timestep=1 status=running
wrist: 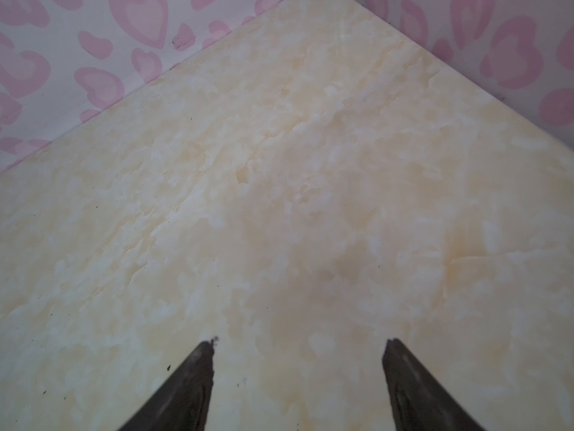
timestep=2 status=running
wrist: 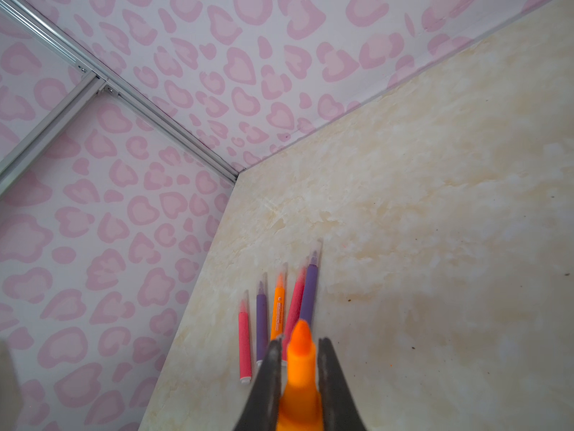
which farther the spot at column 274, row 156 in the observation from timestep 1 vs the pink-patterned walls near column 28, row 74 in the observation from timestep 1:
pink-patterned walls near column 28, row 74 in the observation from timestep 1
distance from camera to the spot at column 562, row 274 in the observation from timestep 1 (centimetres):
15.3
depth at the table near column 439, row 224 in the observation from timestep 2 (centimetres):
25.6
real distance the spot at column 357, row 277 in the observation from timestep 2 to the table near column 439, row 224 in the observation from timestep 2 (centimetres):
11.0
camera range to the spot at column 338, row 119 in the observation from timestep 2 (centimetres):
51.3
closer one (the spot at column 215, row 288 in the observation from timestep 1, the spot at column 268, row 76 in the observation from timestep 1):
spot at column 215, row 288 in the observation from timestep 1
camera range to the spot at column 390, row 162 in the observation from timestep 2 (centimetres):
34.6
